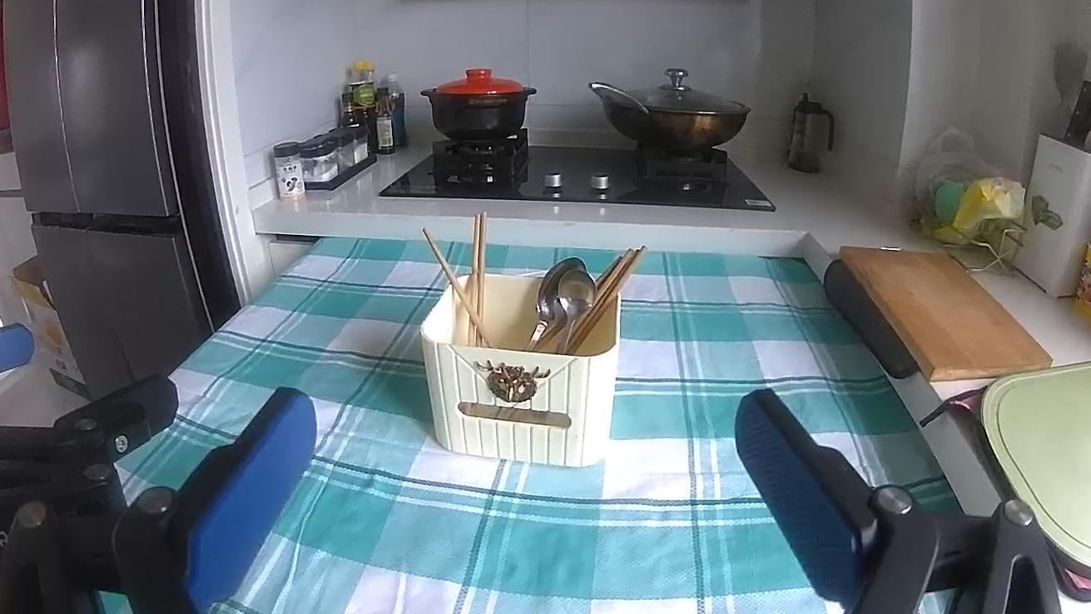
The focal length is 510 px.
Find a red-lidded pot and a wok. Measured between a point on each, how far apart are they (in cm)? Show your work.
Red-lidded pot: pixel (478, 108), depth: about 103.2 cm
Wok: pixel (672, 118), depth: about 92.2 cm
Difference across the image: about 37.7 cm
Depth difference = 103.2 - 92.2 = 11.0 cm
Distance = sqrt(difference across the image^2 + depth difference^2) = sqrt(37.7^2 + 11.0^2) = 39.3 cm
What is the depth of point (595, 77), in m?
1.300
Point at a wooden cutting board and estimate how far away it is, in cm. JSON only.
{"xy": [939, 309], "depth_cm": 47.6}
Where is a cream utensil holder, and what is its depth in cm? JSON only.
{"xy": [518, 386], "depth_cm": 39.6}
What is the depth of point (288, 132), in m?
1.034
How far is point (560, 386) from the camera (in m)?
0.392
